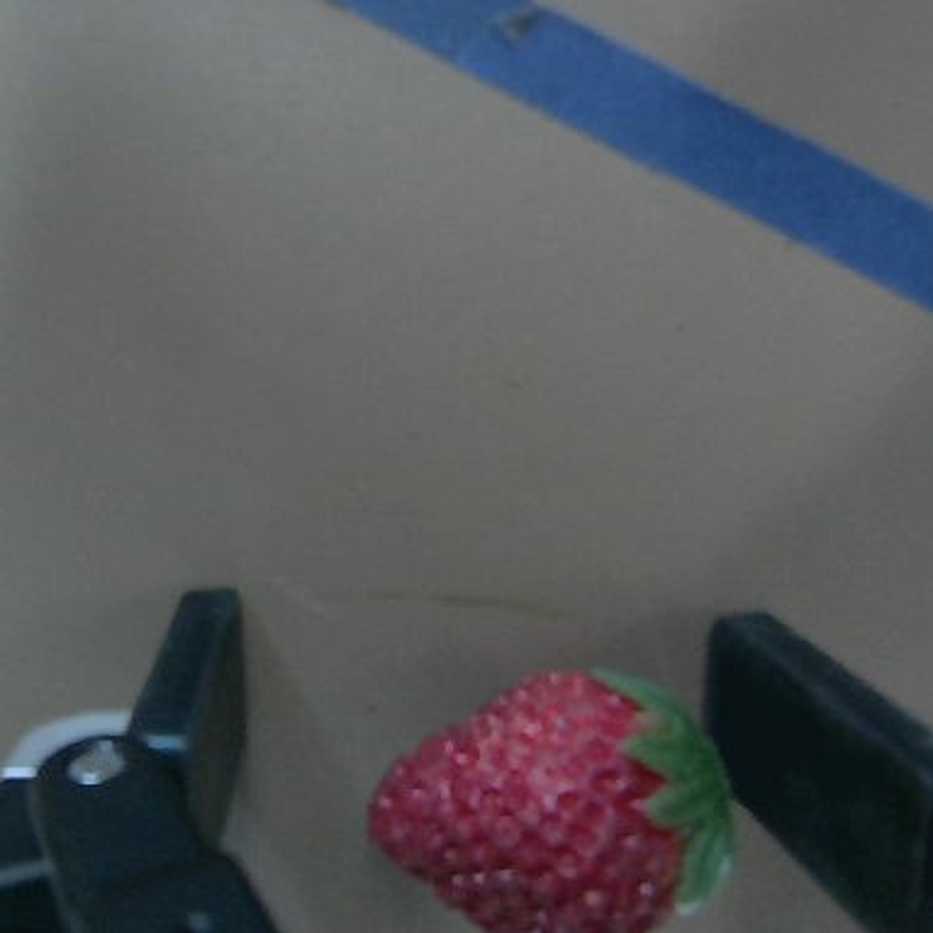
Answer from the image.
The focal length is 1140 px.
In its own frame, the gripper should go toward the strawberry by 0.007 m to the right and 0.001 m down.
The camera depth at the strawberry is 0.121 m.
